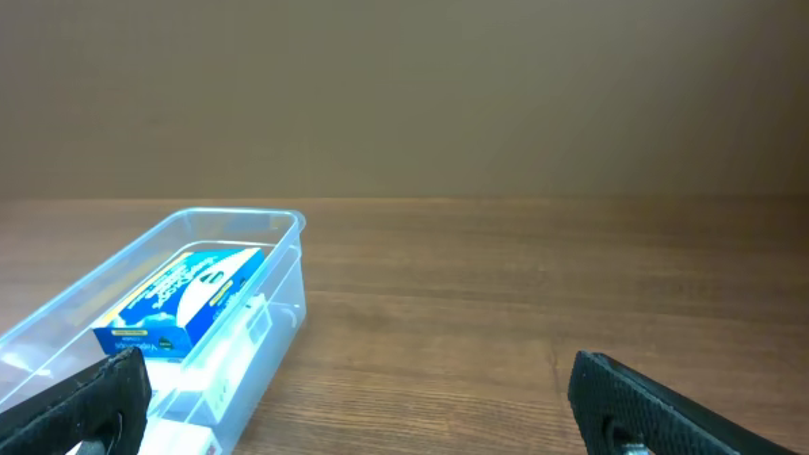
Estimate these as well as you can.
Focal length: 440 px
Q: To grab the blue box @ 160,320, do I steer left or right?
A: Left
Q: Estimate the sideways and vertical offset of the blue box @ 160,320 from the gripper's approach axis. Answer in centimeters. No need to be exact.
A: Left: 14cm; down: 12cm
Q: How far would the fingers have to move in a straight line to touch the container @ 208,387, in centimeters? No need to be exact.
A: ~19cm
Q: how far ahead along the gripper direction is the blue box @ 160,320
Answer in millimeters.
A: ~166mm
